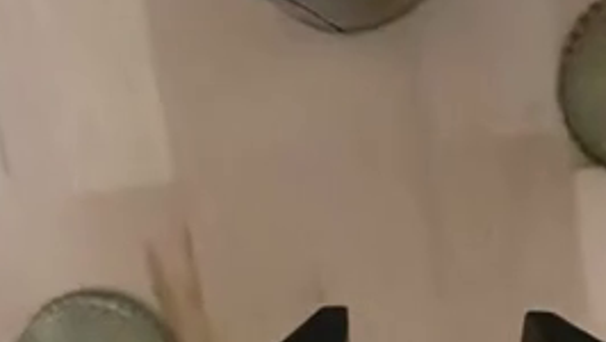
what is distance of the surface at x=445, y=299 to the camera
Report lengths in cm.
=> 25.9 centimeters.
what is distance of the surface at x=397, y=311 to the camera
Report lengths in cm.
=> 26.3 centimeters.
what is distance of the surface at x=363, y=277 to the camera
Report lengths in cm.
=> 26.5 centimeters.
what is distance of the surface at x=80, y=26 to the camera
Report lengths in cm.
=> 28.3 centimeters.
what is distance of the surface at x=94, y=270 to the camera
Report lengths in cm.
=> 28.8 centimeters.
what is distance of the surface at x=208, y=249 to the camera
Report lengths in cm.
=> 27.7 centimeters.
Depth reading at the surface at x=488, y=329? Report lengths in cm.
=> 25.6 centimeters.
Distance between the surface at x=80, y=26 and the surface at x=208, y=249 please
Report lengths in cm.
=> 9.4 centimeters.
